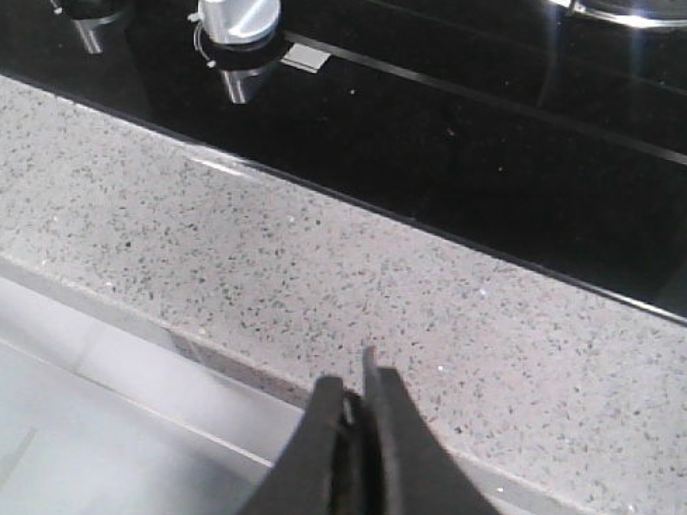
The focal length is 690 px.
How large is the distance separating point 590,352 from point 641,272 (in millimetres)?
42

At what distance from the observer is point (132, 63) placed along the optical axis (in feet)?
1.154

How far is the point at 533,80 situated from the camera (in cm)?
34.0

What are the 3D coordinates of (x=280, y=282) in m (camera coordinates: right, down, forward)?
(-0.027, 0.011, 0.299)

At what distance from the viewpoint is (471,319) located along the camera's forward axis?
0.950 ft

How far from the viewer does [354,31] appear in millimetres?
358

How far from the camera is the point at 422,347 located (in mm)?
284

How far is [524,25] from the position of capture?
1.169ft

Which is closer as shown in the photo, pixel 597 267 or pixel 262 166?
pixel 597 267

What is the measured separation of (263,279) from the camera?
0.300 m

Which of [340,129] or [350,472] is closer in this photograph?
[350,472]

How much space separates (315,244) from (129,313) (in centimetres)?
8.4

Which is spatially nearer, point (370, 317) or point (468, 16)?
point (370, 317)

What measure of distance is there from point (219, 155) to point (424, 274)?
4.46 inches

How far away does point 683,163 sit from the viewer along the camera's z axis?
31.5 cm

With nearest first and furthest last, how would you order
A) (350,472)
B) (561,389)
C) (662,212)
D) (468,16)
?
(350,472), (561,389), (662,212), (468,16)

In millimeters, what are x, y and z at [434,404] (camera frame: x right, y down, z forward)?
(36, 58, 273)

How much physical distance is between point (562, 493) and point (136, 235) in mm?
205

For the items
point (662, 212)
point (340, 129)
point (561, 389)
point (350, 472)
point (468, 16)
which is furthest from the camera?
point (468, 16)

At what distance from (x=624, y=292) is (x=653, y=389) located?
4.0cm

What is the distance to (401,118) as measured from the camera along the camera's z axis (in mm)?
332

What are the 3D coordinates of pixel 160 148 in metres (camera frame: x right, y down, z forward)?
(-0.087, -0.052, 0.330)
